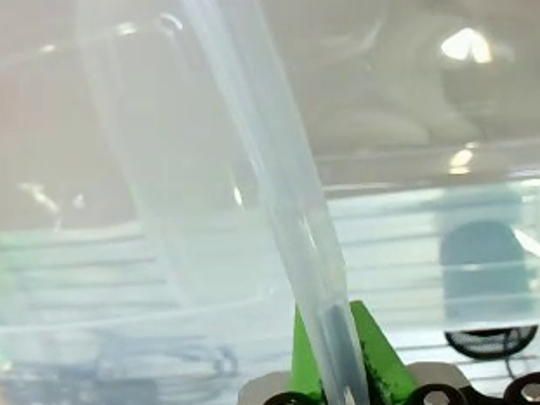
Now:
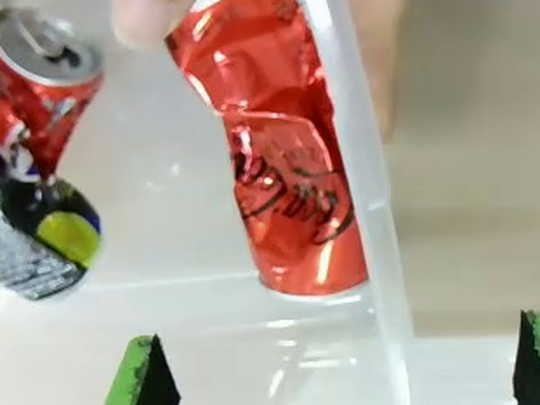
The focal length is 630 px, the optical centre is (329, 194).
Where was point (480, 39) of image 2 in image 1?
out of view
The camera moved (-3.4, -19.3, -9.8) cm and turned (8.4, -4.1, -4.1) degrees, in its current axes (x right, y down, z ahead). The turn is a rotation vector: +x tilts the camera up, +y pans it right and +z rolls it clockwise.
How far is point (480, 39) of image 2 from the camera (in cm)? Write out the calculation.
Same point in image 1: out of view, so can't triangulate
Estimated depth ≈ 34.3 cm
